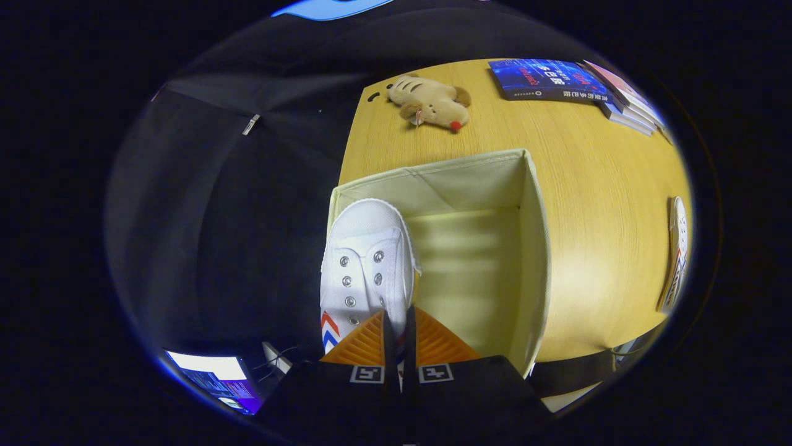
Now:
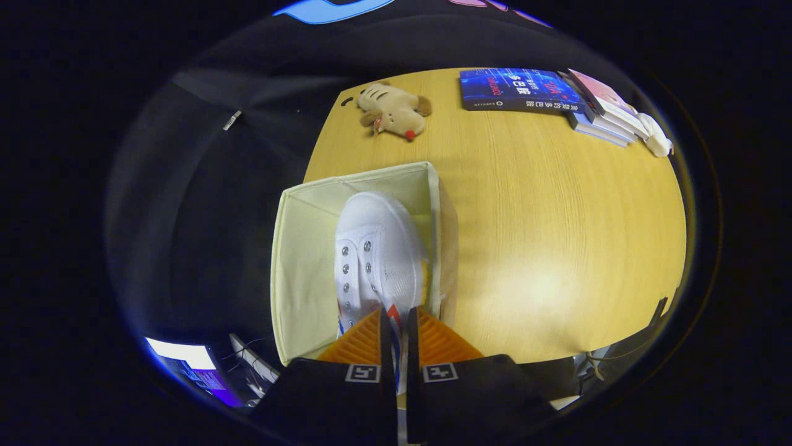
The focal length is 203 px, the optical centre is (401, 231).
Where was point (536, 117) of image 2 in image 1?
[574, 107]
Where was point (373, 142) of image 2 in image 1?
[413, 135]
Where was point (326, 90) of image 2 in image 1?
[347, 88]
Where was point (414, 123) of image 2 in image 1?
[458, 114]
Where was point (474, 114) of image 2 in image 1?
[515, 104]
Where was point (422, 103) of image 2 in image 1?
[460, 93]
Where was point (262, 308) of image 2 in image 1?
[299, 315]
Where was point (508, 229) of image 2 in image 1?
[570, 223]
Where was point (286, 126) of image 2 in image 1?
[310, 128]
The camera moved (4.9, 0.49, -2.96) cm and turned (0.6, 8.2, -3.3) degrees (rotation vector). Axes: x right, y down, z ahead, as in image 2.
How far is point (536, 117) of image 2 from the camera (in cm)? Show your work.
Same point in image 1: (574, 107)
Lens distortion: too large to triangulate
Estimated depth ≈ 29.4 cm
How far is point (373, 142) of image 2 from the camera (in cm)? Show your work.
Same point in image 1: (413, 135)
Lens distortion: too large to triangulate
Estimated depth ≈ 42.9 cm
